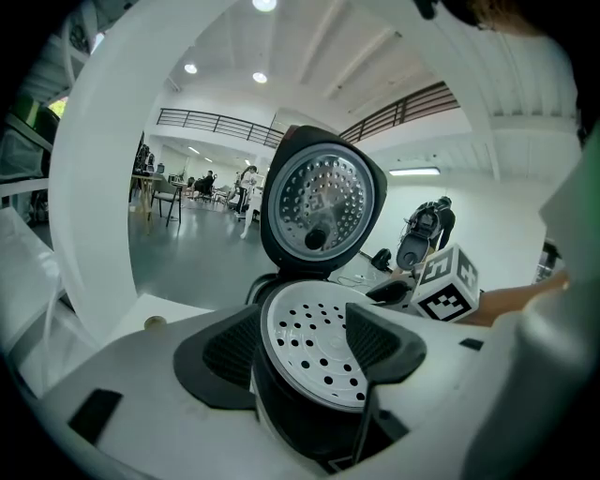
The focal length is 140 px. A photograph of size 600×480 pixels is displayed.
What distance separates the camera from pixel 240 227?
2908 mm

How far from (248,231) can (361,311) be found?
118.47 inches

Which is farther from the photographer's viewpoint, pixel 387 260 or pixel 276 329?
pixel 387 260

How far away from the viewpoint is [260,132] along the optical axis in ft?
15.257

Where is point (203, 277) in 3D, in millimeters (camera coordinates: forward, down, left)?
(1210, 391, 990)

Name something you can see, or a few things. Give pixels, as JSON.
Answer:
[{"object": "steamer tray", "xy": [315, 342]}]

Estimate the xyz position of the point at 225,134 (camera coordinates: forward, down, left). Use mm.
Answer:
(4194, -3880, 2917)

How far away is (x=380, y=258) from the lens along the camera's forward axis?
3.067 m

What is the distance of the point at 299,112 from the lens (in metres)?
4.535

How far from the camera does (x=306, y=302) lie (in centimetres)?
22.8

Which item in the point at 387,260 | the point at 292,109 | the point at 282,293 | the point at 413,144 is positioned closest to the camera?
the point at 282,293

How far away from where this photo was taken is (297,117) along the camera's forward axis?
4708 millimetres

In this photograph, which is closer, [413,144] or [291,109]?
[413,144]

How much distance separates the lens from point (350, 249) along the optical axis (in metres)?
0.324

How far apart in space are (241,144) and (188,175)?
2323 mm

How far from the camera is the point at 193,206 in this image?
3270 mm

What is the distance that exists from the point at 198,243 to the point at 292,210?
2098 millimetres

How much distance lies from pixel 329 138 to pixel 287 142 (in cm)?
7.3
